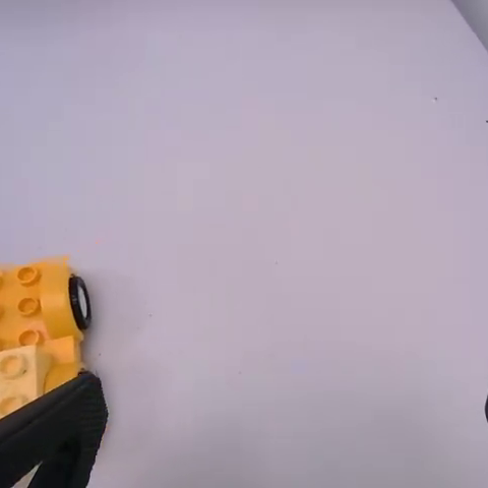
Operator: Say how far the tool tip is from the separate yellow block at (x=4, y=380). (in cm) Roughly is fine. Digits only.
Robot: 13
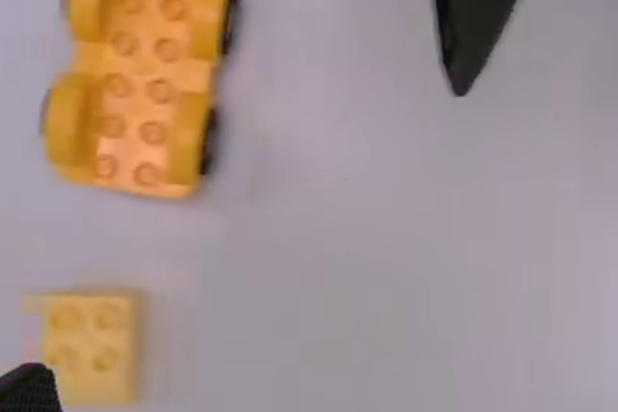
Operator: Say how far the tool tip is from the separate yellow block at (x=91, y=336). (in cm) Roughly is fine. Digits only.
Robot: 17
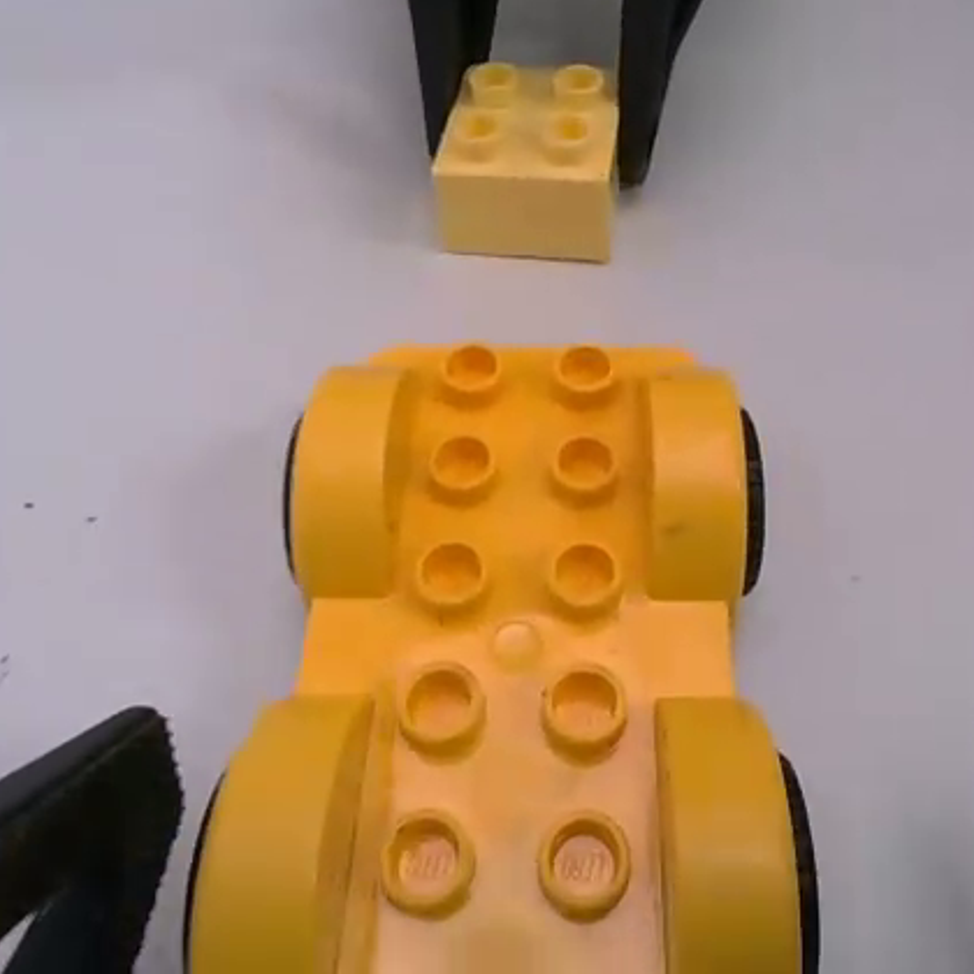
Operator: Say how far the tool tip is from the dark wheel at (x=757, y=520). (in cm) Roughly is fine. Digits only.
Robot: 4
